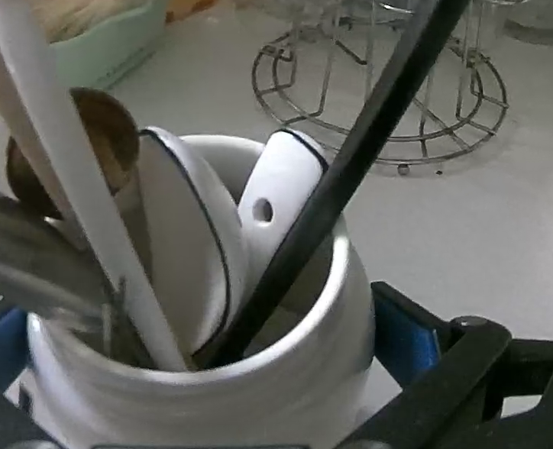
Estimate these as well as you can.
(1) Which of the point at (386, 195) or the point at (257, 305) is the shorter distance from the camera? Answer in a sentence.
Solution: For the point at (386, 195) versus the point at (257, 305), closer to the camera is the point at (257, 305).
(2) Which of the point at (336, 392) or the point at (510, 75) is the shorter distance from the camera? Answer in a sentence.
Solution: For the point at (336, 392) versus the point at (510, 75), closer to the camera is the point at (336, 392).
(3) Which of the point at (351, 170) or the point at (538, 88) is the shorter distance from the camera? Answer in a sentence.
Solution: For the point at (351, 170) versus the point at (538, 88), closer to the camera is the point at (351, 170).
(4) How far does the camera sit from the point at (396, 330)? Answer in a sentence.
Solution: The point at (396, 330) lies at roughly 11.5 cm from the camera.
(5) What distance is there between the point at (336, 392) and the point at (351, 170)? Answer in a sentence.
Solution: Measured in 3D, the distance from the point at (336, 392) to the point at (351, 170) is 4.2 cm.
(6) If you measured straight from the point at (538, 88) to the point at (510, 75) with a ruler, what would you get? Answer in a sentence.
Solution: The real-world distance between the point at (538, 88) and the point at (510, 75) is approximately 2.2 cm.
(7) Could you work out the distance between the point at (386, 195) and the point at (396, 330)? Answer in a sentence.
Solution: The point at (396, 330) lies at a distance from the point at (386, 195) of about 19.1 cm.
